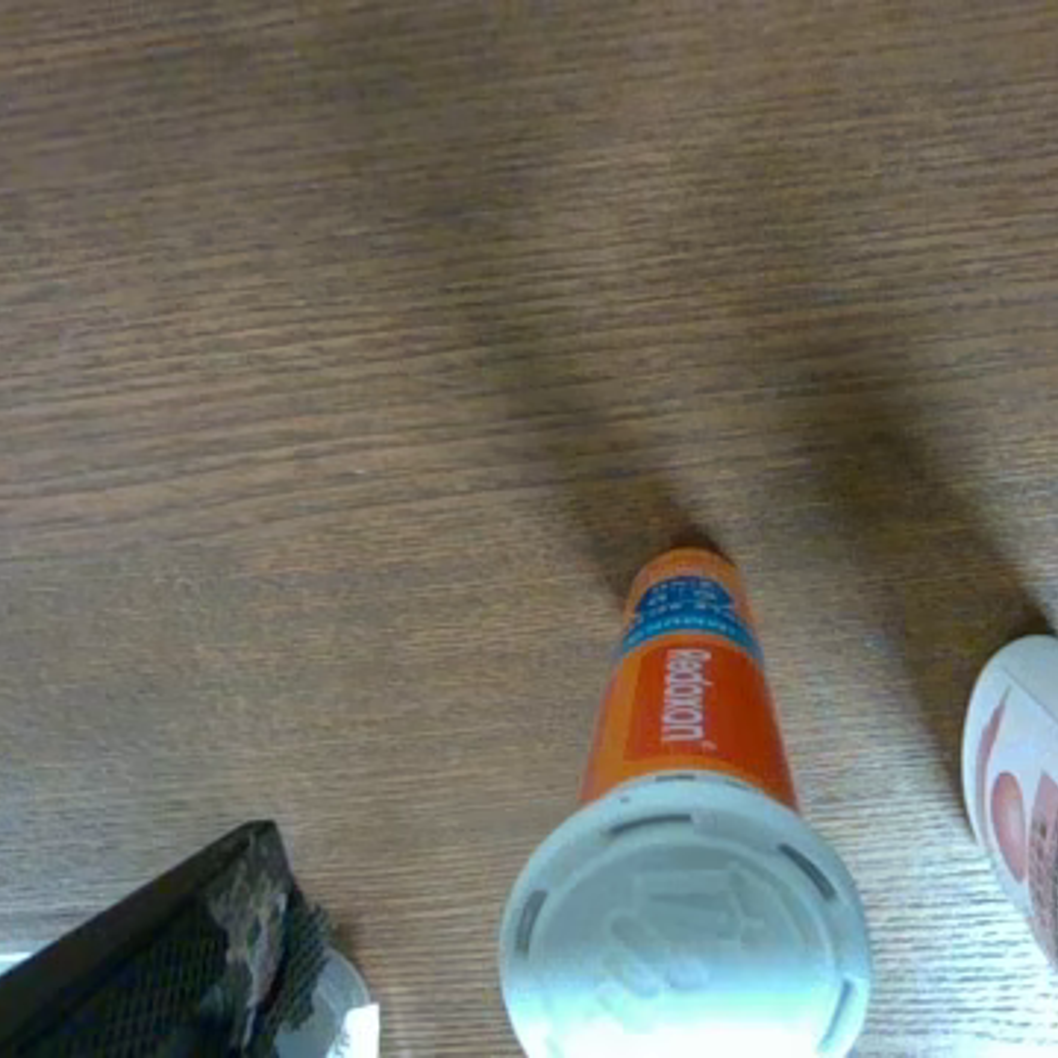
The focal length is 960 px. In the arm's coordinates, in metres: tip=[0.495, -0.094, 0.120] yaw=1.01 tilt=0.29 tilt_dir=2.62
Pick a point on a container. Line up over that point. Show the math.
Container: at (686, 921)
Spot straight below the gripper: (659, 875)
Gap right in the picture ~ 0.002 m
Gap up in the picture ~ 0.002 m
Picture right, in the arm's axes = (cos(yaw), sin(yaw)) = (cos(1.01), sin(1.01)) = (0.532, 0.847)
Picture up, in the arm's axes = (-sin(yaw), cos(yaw)) = (-0.847, 0.532)
Move = gap right * picture right + gap up * picture up = 0.002 * (0.532, 0.847) + 0.002 * (-0.847, 0.532) = (-0.001, 0.003) m
New position = tip + move = (0.495, -0.094) + (-0.001, 0.003) = (0.494, -0.091) m
Length of the move = sqrt((-0.001)**2 + 0.003**2) = 0.003 m
Lined up before moving (within 0.02 m)? 0.003 < 0.02, so yes
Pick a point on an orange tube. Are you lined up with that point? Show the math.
Orange tube: at (686, 718)
Spot straight below the gripper: (659, 875)
Gap right in the picture ~ 0.003 m
Gap up in the picture ~ 0.011 m
Picture right, in the arm's axes = (cos(yaw), sin(yaw)) = (cos(1.01), sin(1.01)) = (0.532, 0.847)
Picture up, in the arm's axes = (-sin(yaw), cos(yaw)) = (-0.847, 0.532)
Move = gap right * picture right + gap up * picture up = 0.003 * (0.532, 0.847) + 0.011 * (-0.847, 0.532) = (-0.008, 0.008) m
New position = tip + move = (0.495, -0.094) + (-0.008, 0.008) = (0.487, -0.086) m
Length of the move = sqrt((-0.008)**2 + 0.008**2) = 0.011 m
Lined up (within 0.02 m)? 0.011 < 0.02, so yes
